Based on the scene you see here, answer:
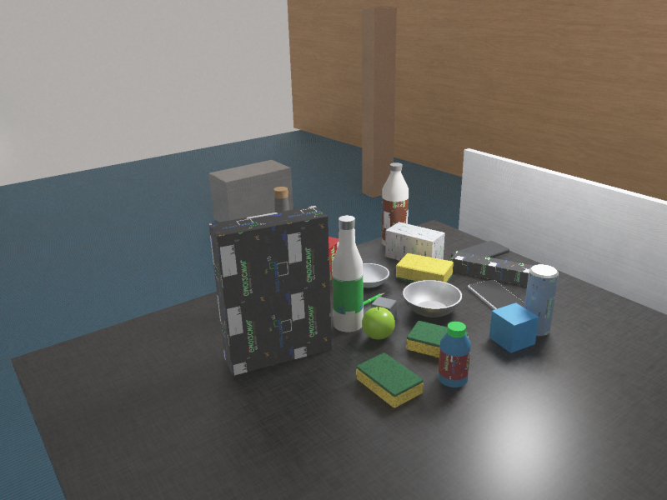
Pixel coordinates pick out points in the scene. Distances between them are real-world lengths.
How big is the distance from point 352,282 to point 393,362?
0.181 metres

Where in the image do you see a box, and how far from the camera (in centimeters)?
[273,287], 102.3 centimeters

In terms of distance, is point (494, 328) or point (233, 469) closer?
point (233, 469)

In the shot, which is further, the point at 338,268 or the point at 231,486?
the point at 338,268

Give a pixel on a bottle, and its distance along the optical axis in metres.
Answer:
(454, 356), 0.991 metres

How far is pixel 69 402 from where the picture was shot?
100.5 cm

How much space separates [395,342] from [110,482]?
55.3 centimetres

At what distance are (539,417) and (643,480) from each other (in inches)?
6.57

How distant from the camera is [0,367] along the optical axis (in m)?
2.563

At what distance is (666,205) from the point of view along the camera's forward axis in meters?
1.275

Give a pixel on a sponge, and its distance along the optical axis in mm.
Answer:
(423, 269), 1341 mm

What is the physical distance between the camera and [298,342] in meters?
1.091

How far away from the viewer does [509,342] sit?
3.621ft

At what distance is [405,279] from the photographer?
4.487 ft

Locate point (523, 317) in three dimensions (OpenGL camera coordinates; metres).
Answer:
(0.353, -0.125, -1.105)

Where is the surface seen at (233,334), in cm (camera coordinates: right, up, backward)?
(-17.2, -14.6, -102.8)

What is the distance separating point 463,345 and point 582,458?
9.45 inches

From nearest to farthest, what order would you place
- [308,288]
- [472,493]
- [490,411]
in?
[472,493] → [490,411] → [308,288]

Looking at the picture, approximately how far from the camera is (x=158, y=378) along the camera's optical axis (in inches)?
41.67

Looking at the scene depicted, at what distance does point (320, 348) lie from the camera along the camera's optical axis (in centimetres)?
111.6
